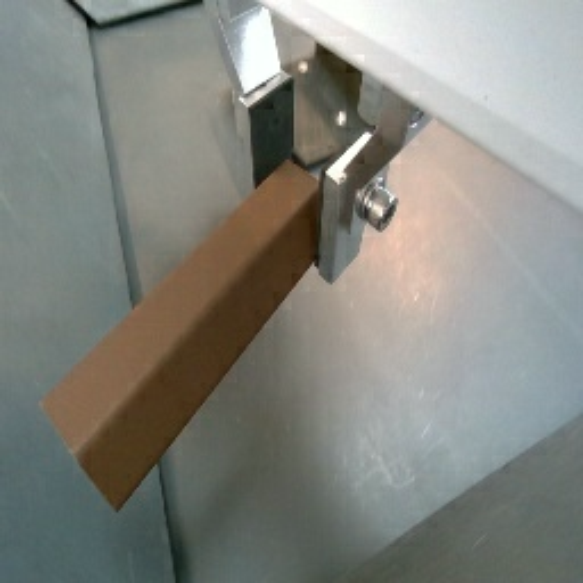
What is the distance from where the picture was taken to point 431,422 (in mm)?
194

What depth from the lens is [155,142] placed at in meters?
0.322

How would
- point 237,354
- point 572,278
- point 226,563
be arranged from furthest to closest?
1. point 572,278
2. point 226,563
3. point 237,354

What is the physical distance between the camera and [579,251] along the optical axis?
9.71 inches

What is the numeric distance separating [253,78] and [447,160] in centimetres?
22.8

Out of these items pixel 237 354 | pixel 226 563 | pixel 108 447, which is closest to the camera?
pixel 108 447

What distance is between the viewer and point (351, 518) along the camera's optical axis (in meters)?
0.174

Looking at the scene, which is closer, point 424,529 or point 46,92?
point 424,529

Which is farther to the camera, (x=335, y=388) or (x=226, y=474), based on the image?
(x=335, y=388)

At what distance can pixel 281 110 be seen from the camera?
13.3 centimetres

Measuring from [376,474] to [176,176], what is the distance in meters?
0.231

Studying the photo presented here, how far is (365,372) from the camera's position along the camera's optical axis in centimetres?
21.0

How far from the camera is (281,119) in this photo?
0.135m

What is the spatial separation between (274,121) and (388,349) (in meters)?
0.130

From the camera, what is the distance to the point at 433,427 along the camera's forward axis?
0.633 ft

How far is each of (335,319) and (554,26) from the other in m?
0.183

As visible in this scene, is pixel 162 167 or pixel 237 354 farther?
pixel 162 167

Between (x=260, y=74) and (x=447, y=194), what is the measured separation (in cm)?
20.4

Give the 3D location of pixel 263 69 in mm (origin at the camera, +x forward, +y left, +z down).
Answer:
(126, 8, -59)

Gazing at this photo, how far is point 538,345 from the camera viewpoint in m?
0.213

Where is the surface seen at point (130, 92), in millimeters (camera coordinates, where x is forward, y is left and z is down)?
(363, 159, -154)

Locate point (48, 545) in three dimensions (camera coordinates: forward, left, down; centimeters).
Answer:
(13.1, 8.8, 7.1)

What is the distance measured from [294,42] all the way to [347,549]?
0.382 meters
